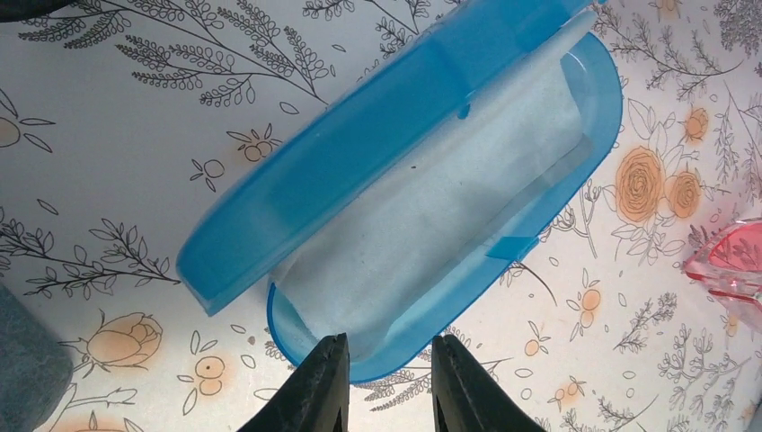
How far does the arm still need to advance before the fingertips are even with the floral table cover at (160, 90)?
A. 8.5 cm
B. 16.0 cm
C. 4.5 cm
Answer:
C
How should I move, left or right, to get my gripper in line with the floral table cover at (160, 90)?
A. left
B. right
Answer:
A
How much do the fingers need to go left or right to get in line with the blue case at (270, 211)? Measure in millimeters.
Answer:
Left by 19 mm
